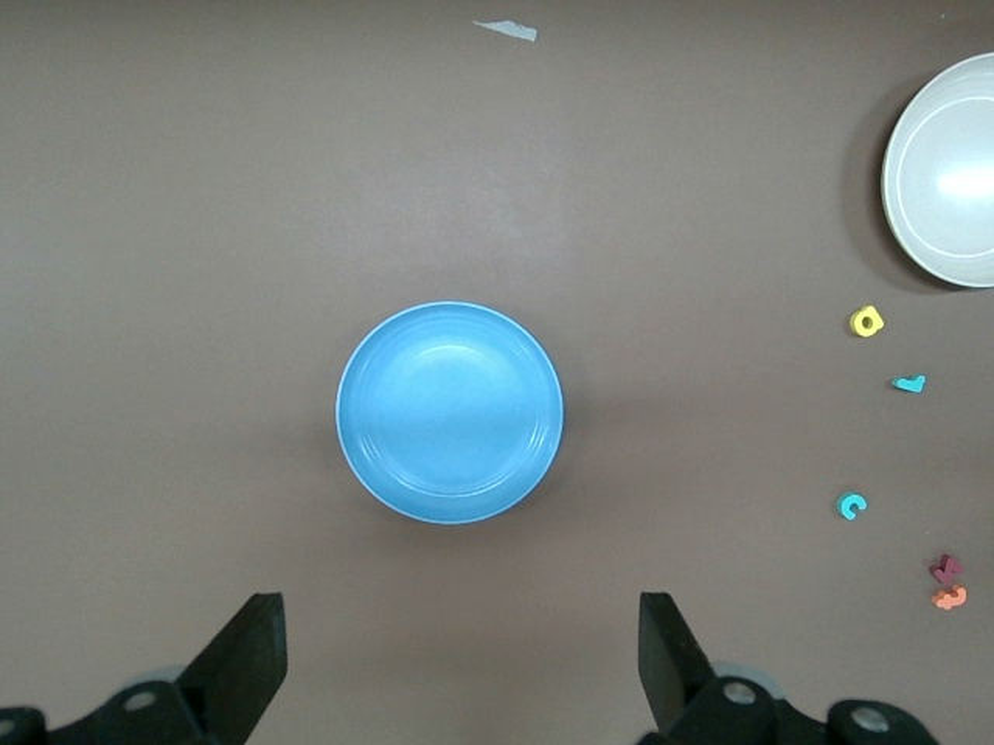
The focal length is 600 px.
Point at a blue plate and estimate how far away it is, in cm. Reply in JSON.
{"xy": [451, 412], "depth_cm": 54.4}
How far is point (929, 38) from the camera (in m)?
0.523
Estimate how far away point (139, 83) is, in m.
0.501
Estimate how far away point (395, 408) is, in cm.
54.2
